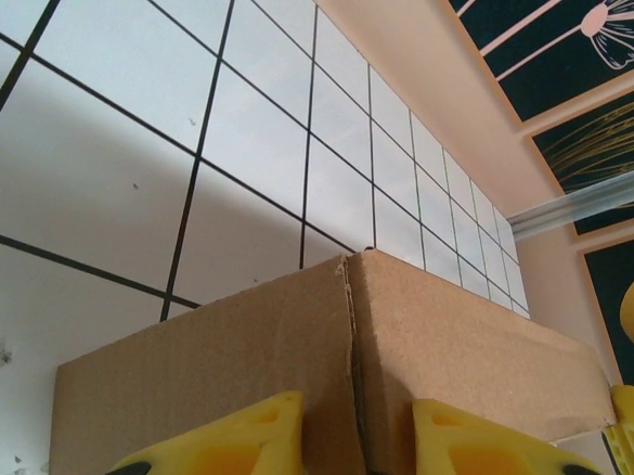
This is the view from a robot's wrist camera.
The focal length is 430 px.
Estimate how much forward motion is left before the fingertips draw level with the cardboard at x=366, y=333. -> 1.1 cm
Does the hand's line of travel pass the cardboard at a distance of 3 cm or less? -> Yep
